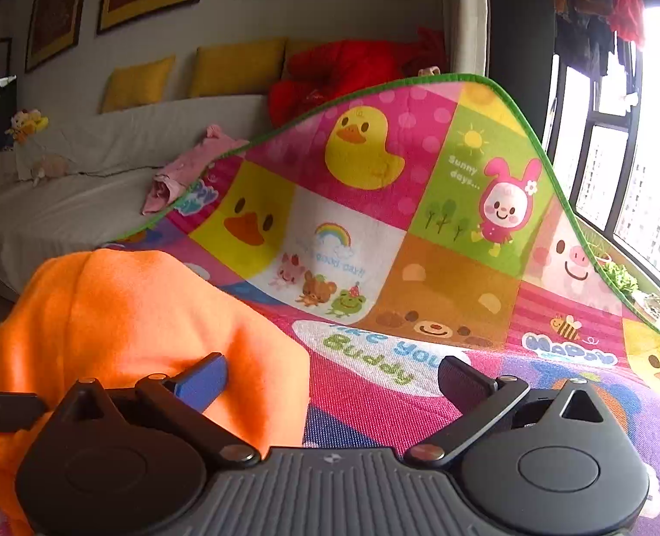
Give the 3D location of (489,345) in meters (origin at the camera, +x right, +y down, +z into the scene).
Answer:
(0.202, 0.097, 0.366)

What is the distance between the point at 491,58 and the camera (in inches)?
26.38

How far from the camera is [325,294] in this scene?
47.9 cm

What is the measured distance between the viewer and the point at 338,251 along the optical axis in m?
0.466

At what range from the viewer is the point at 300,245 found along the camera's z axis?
49.7cm

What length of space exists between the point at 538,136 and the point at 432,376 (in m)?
0.999

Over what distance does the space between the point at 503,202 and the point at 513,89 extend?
62.5 centimetres

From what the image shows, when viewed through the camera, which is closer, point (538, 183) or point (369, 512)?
point (369, 512)

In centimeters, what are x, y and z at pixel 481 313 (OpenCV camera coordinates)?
(21.2, 6.2, 41.3)

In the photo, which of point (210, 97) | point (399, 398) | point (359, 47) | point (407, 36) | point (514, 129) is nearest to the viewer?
point (399, 398)

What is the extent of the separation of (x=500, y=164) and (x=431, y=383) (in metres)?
0.326

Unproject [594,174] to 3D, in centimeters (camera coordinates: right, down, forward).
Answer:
(239.1, -88.3, 210.5)

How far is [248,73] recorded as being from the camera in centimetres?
105.9

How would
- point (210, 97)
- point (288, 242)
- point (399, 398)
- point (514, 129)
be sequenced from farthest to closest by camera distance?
point (210, 97), point (288, 242), point (514, 129), point (399, 398)

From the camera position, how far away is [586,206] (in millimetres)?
2255

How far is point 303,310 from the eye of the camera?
0.453m

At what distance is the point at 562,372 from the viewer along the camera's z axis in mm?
219

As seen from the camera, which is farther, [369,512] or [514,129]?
[514,129]

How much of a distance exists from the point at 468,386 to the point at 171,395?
0.096 metres

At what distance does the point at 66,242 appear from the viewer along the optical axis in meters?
0.609

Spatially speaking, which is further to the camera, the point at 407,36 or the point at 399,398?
the point at 407,36

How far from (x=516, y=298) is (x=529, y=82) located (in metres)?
0.777

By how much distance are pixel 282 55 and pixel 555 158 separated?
3236mm
